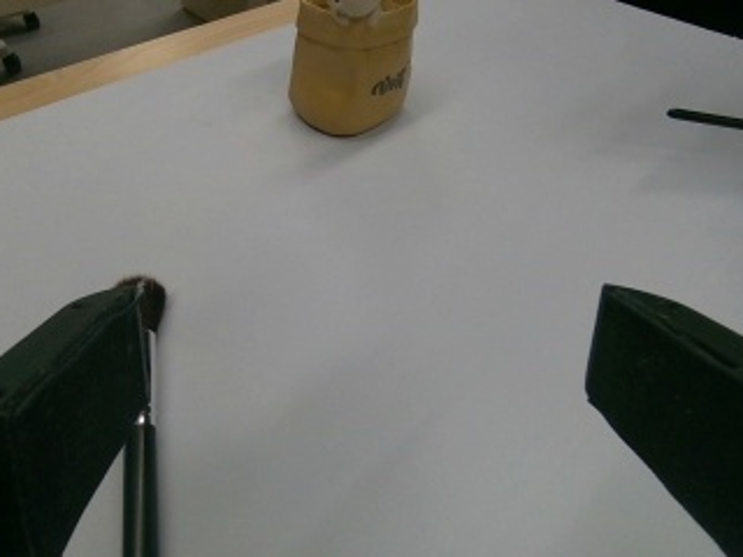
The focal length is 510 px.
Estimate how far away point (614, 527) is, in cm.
18.0
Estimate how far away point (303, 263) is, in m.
0.267
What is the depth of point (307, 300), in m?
0.250
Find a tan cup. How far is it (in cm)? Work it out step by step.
Pixel: (349, 82)
Edge pixels: (293, 58), (408, 72)
Size in the image = √((408 - 293)² + (72 - 58)²) = 116 px
Physical size ≈ 7.6 cm
Depth = focal length × physical size / size in the image = 510 × 7.6 / 116 = 33.4 cm
